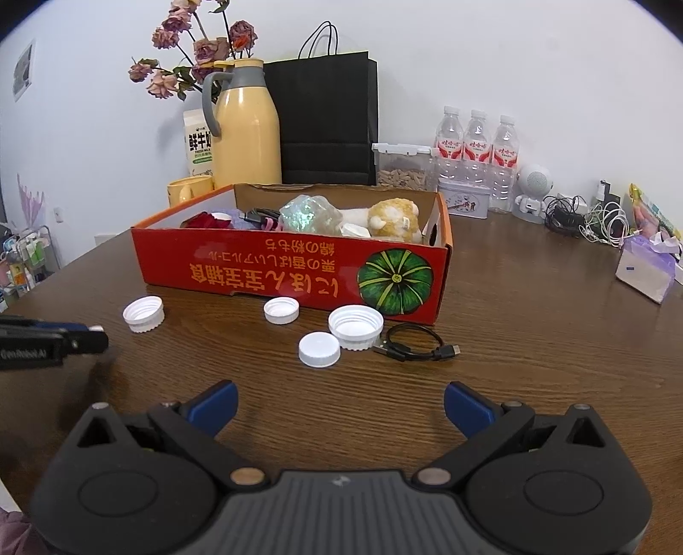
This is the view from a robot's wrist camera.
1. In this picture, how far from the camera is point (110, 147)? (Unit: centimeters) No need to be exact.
84 cm.
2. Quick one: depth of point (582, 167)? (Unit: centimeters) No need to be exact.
54 cm.
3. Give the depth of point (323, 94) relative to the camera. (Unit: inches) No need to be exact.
22 in.
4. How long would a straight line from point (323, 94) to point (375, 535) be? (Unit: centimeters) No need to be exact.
70 cm.
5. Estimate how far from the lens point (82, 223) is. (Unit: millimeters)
1068 mm.
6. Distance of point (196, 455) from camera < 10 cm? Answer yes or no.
Yes.
